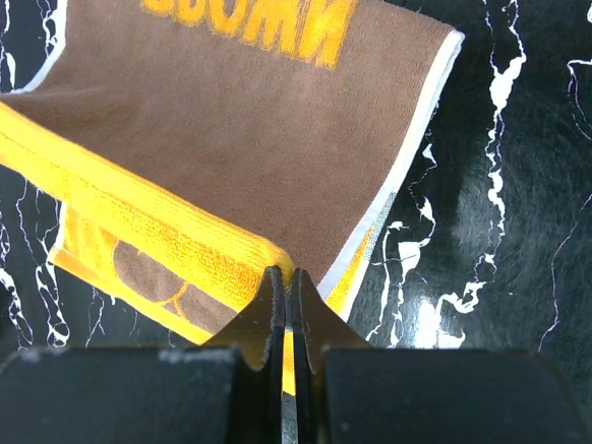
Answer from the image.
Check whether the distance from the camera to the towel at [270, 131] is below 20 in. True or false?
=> True
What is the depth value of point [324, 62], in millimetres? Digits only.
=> 231
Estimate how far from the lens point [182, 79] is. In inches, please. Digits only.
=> 10.4
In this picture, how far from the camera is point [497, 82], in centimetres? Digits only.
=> 21.8
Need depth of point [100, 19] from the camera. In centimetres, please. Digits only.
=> 27.9
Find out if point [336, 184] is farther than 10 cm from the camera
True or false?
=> True
